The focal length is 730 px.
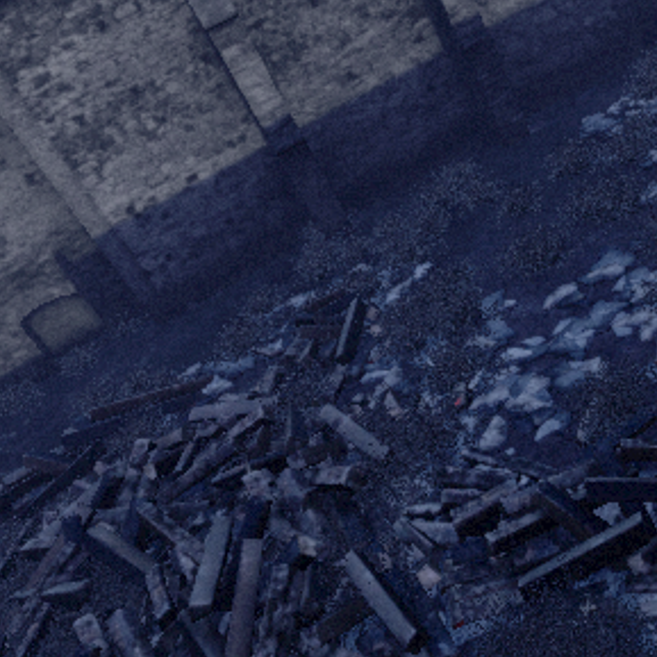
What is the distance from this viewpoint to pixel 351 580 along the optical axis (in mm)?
6633

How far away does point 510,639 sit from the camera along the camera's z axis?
5.14 metres

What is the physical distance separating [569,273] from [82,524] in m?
6.91

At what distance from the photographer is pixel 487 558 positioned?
6347 millimetres

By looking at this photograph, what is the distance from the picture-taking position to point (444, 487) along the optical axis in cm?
734

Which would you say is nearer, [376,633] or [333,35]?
[376,633]

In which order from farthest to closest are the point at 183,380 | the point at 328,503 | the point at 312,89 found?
the point at 312,89 > the point at 183,380 > the point at 328,503

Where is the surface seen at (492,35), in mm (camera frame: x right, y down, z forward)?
(3644, -6440, 15287)

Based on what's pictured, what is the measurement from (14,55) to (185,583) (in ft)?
35.4

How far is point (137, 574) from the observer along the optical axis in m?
8.31

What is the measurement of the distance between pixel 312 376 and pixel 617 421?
16.3 feet

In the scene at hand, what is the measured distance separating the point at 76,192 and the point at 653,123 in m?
11.2

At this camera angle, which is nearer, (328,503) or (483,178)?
(328,503)

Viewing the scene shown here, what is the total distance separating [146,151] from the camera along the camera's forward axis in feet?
49.9

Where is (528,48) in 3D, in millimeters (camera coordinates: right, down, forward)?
(4529, -6270, 15503)

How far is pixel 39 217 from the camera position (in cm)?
1613

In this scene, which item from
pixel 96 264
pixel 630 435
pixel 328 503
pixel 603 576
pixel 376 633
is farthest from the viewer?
pixel 96 264

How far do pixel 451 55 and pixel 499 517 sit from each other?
1162cm

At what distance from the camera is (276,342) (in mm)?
12665

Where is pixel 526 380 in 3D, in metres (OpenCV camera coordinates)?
(2.26, 0.58, 7.96)

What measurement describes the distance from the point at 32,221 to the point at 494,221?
382 inches

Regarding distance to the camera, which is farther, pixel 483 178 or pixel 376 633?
pixel 483 178

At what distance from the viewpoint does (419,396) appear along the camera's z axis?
8.63 meters
